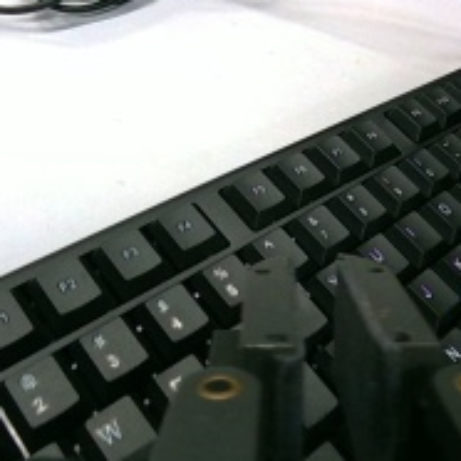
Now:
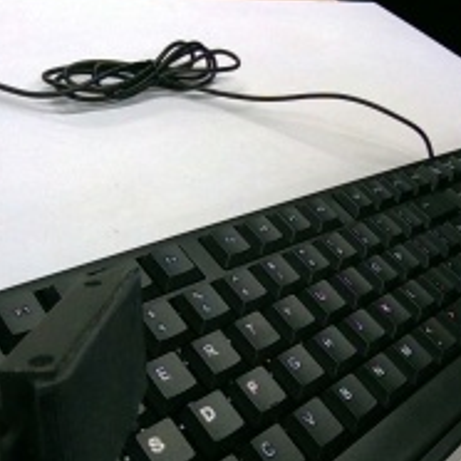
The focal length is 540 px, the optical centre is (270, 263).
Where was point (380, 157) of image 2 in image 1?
[442, 50]
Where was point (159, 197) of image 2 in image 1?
[172, 131]
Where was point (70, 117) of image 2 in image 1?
[58, 35]
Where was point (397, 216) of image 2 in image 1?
out of view
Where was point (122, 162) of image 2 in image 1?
[124, 89]
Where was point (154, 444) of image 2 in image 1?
out of view
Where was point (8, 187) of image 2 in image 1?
out of view
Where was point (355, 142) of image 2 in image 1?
[411, 34]
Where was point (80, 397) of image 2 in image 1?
on the gripper
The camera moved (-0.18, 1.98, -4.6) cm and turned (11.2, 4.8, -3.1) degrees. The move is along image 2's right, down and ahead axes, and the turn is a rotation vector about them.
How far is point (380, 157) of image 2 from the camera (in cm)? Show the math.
Match in image 1: (442, 50)
Lens distortion: small
With the camera's turn undone = (442, 50) rotated by (-11.2, -4.8, 3.1) degrees = (393, 175)
Shift in y = 175 - 157 = 18 px
Pixels from centre = 175 - 263 = -88 px
Depth = (focal length * move down - pixels from centre * move ahead) / shift = (540 * 1.98 - (-88) * (-4.6)) / 18 = (1069.2 - 404.8) / 18 = 664.4 / 18 = 36.9 cm
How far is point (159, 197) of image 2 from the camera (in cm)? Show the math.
Match in image 1: (172, 131)
Lens distortion: small
With the camera's turn undone = (172, 131) rotated by (-11.2, -4.8, 3.1) degrees = (132, 231)
Shift in y = 231 - 197 = 34 px
Pixels from centre = 231 - 263 = -32 px
Depth = (focal length * move down - pixels from centre * move ahead) / shift = (540 * 1.98 - (-32) * (-4.6)) / 34 = (1069.2 - 147.2) / 34 = 922 / 34 = 27.1 cm
